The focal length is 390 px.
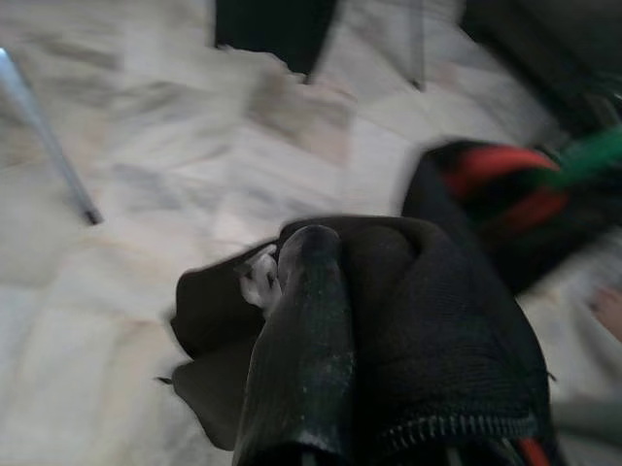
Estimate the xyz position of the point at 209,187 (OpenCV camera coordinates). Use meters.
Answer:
(-0.245, -0.117, 0.924)

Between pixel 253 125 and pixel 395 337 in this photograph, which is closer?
pixel 395 337

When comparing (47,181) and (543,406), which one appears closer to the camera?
(543,406)

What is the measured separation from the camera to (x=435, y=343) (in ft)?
0.220

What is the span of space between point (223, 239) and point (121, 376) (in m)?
0.333

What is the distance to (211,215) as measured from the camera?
89.3 centimetres

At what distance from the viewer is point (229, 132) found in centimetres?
102.3

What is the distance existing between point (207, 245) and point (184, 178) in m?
0.185

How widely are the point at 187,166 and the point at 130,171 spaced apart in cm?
12.7

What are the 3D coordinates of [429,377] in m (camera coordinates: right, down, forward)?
(0.021, 0.025, 0.069)

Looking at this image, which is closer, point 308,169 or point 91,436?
point 91,436

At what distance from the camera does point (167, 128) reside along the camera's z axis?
38.65 inches

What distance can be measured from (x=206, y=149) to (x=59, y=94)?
39.3cm

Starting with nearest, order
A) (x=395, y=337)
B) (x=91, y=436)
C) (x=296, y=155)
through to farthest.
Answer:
1. (x=395, y=337)
2. (x=91, y=436)
3. (x=296, y=155)

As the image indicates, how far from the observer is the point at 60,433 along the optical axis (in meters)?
0.642

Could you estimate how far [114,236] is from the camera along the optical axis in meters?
0.829

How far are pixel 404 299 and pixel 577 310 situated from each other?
44.75 inches

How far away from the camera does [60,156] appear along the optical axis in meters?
0.752

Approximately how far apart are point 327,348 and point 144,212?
0.887m

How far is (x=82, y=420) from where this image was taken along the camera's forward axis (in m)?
0.655

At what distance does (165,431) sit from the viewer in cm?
67.6

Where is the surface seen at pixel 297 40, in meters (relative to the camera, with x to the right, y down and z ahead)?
(-0.035, -0.473, 0.930)

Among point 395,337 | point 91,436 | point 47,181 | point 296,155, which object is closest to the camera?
point 395,337
